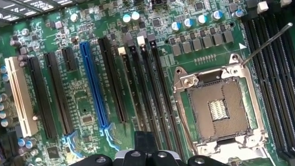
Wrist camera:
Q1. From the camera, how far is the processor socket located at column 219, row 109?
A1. Estimated at 21.3 centimeters.

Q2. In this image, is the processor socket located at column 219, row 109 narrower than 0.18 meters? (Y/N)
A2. Y

